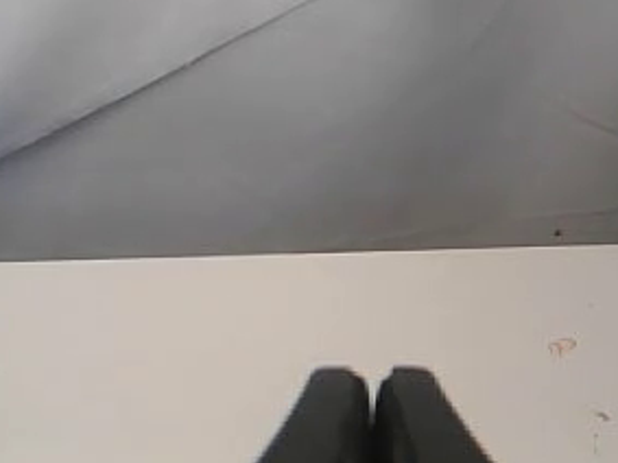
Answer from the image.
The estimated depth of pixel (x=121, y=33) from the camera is 35 in.
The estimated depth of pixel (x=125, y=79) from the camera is 36 in.
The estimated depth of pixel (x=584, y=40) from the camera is 34 in.
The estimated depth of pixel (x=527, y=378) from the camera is 22 in.
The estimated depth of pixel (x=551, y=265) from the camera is 26 in.
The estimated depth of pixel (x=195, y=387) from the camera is 23 in.
